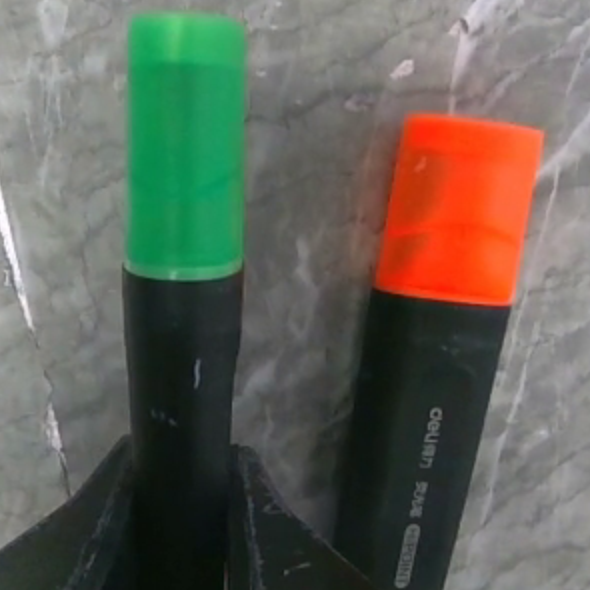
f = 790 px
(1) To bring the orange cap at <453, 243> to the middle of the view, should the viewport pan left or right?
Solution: right
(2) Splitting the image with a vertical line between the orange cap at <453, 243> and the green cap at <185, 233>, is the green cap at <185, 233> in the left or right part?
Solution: left
